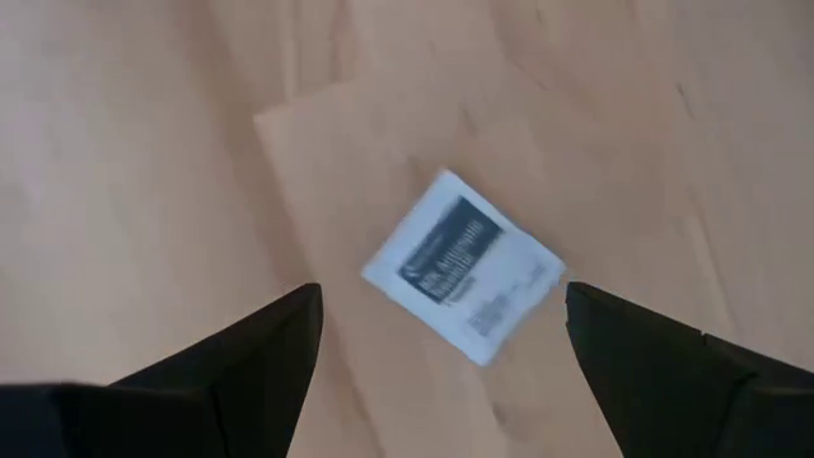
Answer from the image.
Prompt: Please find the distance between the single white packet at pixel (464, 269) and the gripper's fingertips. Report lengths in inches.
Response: About 1.7 inches.

